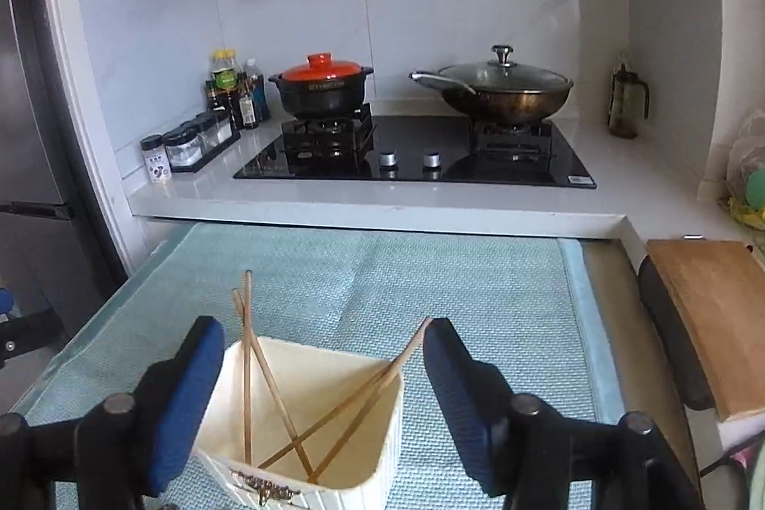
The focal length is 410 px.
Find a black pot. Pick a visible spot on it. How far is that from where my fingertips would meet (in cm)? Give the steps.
Where the fingertips would meet: pixel (325, 327), depth ≈ 12.9 cm
Black pot: pixel (322, 97), depth ≈ 89.8 cm
Forward = object depth − fingertip depth = 89.8 − 12.9 = 76.9 cm
Right of the fingertips ≈ 0.0 cm
Down from the fingertips ≈ -30.0 cm
Distance = √(forward² + right² + down²) = √(76.9² + 0.0² + (-30.0)²) = 82.5 cm
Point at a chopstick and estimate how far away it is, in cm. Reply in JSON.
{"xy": [392, 370], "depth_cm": 30.9}
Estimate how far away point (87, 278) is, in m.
1.02
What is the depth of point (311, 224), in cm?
76.2
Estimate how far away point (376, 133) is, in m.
1.03
